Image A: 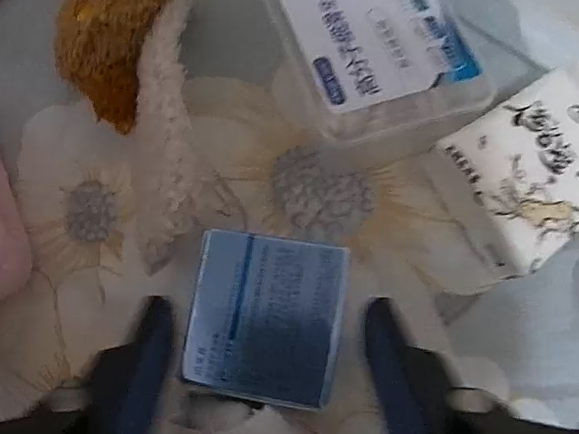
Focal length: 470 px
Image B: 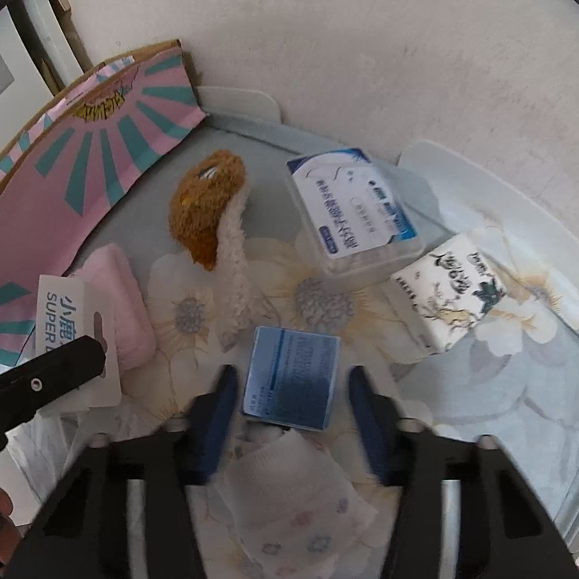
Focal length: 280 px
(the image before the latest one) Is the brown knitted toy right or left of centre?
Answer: left
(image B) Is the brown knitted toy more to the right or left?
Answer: left
